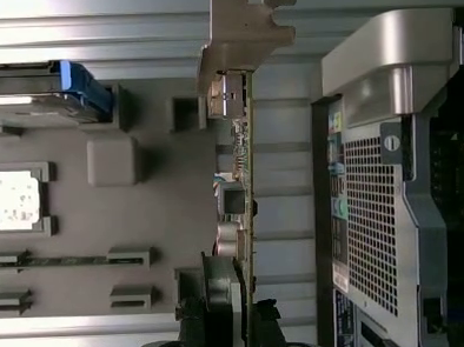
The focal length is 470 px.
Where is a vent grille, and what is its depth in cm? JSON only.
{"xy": [369, 177], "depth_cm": 31.6}
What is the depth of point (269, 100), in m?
0.41
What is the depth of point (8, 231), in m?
0.39
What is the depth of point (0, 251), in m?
0.40
